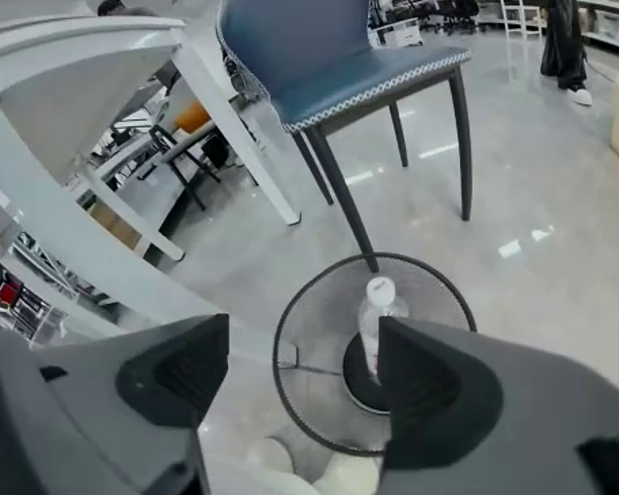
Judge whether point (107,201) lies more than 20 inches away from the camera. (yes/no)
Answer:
Yes
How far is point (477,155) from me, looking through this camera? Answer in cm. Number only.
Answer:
58.8
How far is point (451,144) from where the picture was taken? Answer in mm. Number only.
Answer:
673
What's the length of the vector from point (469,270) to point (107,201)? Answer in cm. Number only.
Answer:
135.2
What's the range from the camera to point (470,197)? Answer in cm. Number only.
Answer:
44.0
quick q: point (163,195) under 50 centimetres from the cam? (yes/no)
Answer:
No
